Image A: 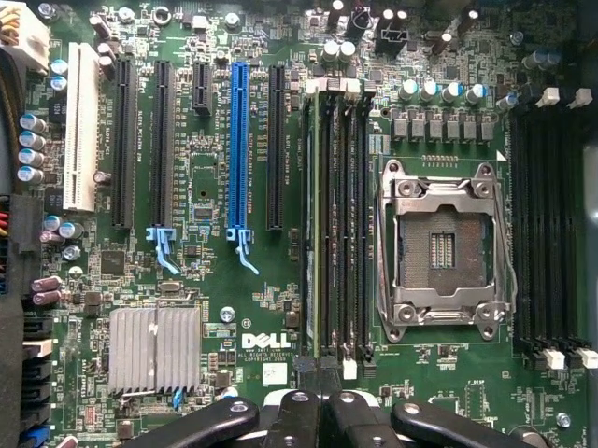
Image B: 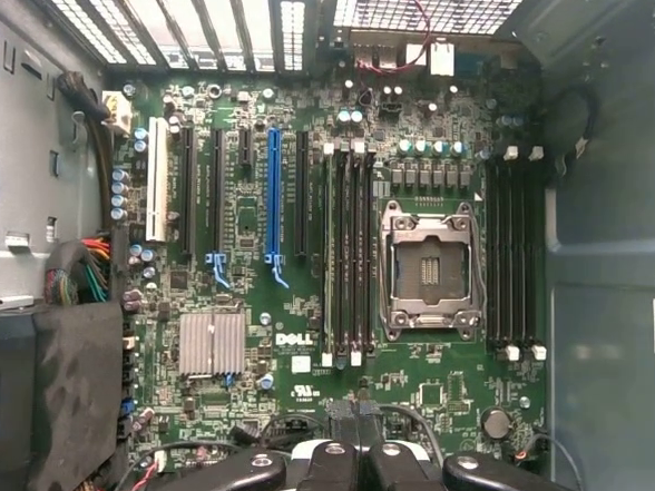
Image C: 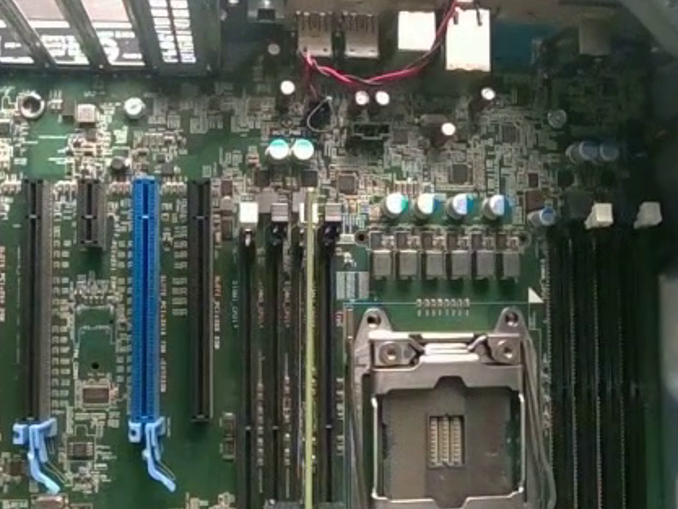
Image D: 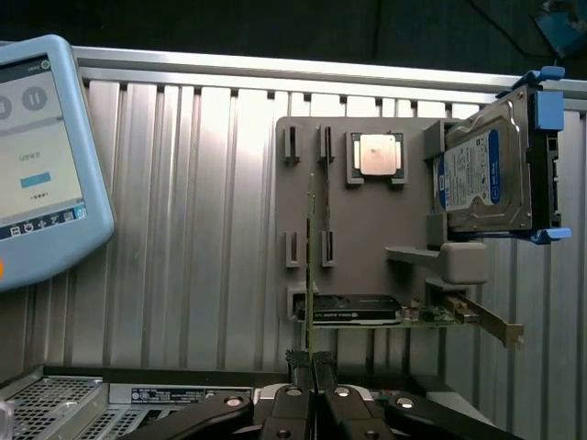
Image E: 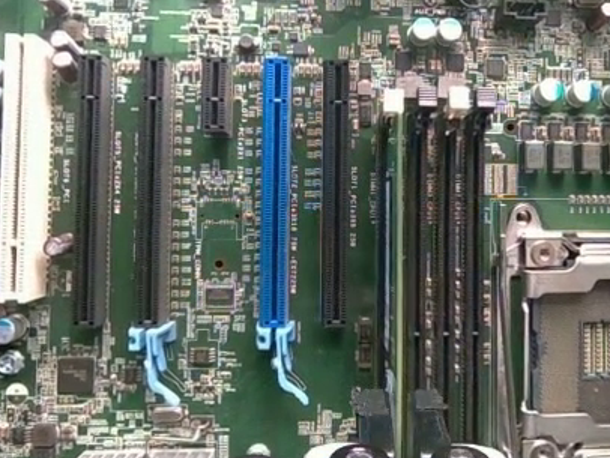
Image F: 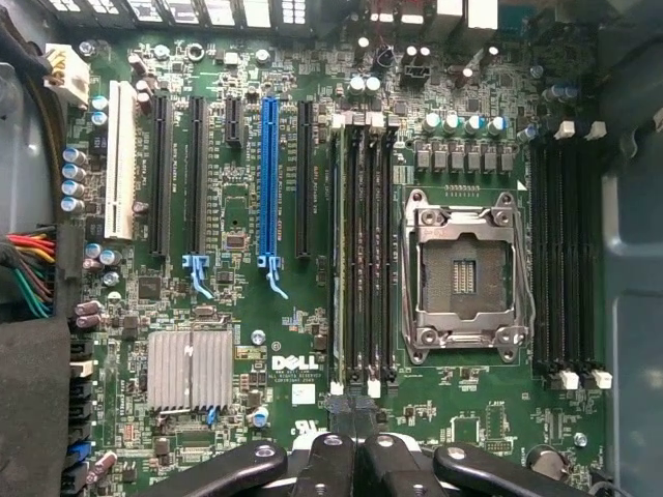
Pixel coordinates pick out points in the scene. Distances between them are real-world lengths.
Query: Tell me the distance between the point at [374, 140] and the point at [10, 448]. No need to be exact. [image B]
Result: 283 mm
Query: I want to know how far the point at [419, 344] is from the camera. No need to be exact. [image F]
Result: 240 mm
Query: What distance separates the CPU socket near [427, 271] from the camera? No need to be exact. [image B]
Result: 331 mm
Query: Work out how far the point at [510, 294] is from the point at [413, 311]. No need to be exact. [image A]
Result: 61 mm
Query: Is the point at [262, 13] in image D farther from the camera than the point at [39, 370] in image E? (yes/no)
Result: yes
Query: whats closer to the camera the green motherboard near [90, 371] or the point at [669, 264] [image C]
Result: the green motherboard near [90, 371]
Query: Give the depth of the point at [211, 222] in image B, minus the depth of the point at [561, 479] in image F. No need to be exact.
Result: 75 mm
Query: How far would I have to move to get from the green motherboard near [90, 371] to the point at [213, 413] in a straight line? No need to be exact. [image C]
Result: 50 mm
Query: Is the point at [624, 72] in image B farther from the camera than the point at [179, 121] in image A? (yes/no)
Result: yes
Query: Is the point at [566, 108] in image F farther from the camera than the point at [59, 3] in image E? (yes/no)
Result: yes
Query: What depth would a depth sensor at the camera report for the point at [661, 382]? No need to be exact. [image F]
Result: 218 mm
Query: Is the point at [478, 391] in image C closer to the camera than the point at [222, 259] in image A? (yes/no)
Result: no
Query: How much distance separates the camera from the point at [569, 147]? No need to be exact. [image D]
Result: 413 mm
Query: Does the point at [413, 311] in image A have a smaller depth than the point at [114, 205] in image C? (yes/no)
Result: yes
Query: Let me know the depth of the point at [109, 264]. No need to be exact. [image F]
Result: 226 mm
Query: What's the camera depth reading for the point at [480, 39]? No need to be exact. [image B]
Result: 312 mm
